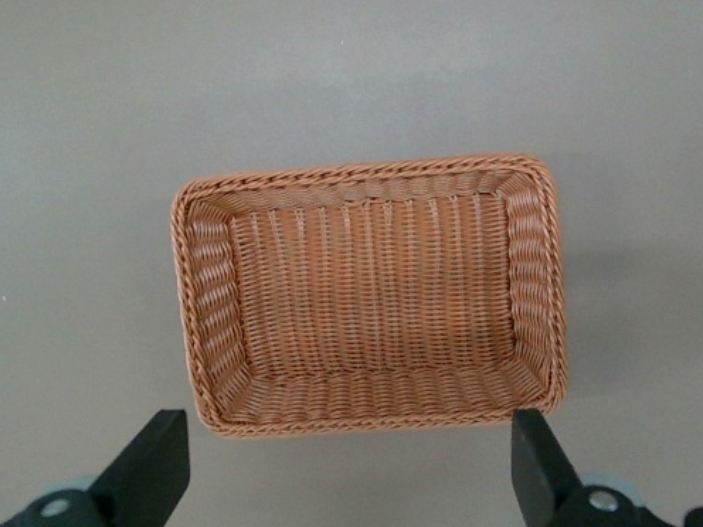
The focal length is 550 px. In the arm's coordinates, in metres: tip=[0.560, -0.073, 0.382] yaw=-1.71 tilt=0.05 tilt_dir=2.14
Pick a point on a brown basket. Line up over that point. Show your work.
Brown basket: at (370, 296)
Where the gripper would land: (390, 230)
Offset right in the picture ~ -0.021 m
Offset up in the picture ~ -0.066 m
Picture right, in the arm's axes = (cos(yaw), sin(yaw)) = (cos(-1.71), sin(-1.71)) = (-0.139, -0.990)
Picture up, in the arm's axes = (-sin(yaw), cos(yaw)) = (0.990, -0.139)
Move = offset right * picture right + offset up * picture up = -0.021 * (-0.139, -0.990) + (-0.066) * (0.990, -0.139) = (-0.062, 0.030) m
New position = tip + move = (0.560, -0.073) + (-0.062, 0.030) = (0.498, -0.043) m
Length of the move = sqrt((-0.062)**2 + 0.030**2) = 0.069 m
Lined up before moving (within 0.02 m)? 0.069 >= 0.02, so no
